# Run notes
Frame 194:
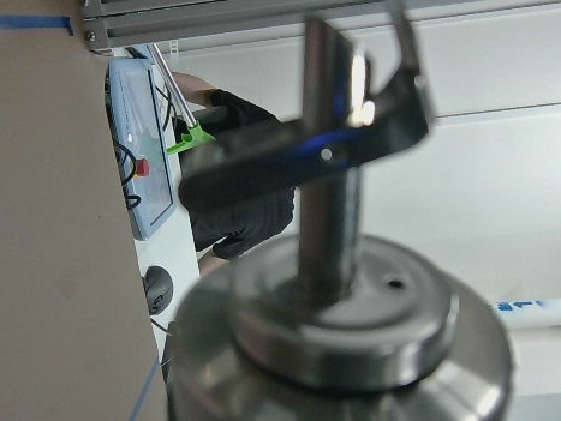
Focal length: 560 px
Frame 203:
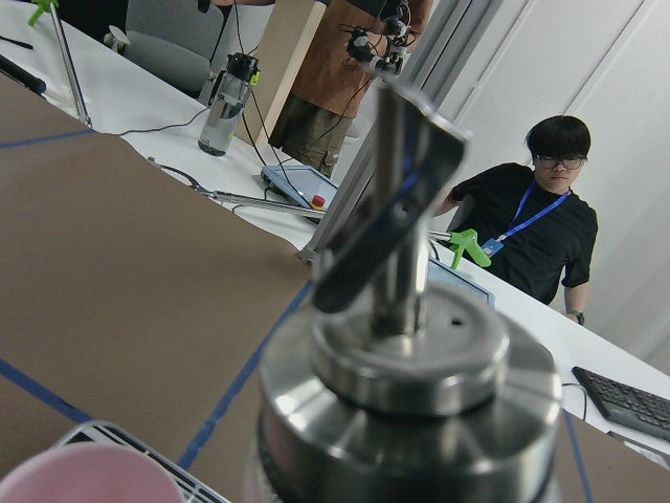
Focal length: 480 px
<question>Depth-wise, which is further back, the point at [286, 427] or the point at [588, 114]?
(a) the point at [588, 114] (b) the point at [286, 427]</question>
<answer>a</answer>
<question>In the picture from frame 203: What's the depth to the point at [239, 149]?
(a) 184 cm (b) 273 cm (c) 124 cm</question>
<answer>c</answer>
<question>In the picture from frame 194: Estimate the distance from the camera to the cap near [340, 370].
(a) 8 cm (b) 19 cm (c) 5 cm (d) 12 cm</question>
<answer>d</answer>
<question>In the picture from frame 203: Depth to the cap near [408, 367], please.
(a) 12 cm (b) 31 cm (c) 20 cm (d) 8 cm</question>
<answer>a</answer>
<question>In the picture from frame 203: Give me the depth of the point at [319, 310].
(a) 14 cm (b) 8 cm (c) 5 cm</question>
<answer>a</answer>
